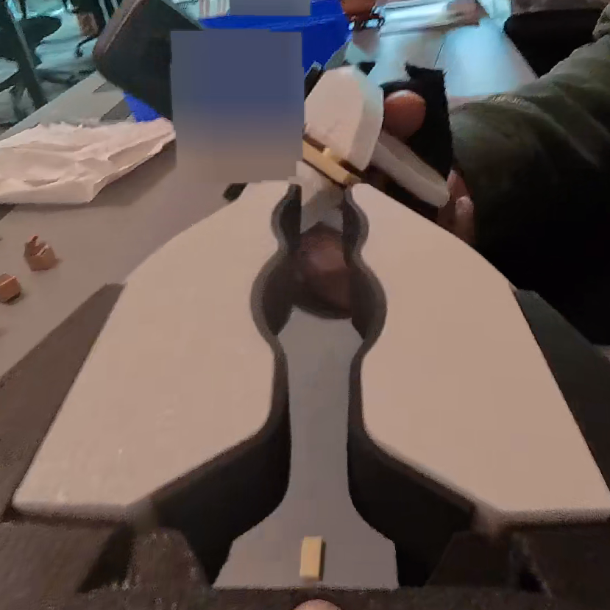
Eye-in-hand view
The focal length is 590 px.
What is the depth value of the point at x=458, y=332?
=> 86 mm
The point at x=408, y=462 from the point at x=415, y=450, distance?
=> 2 mm
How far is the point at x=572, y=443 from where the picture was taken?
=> 72 mm
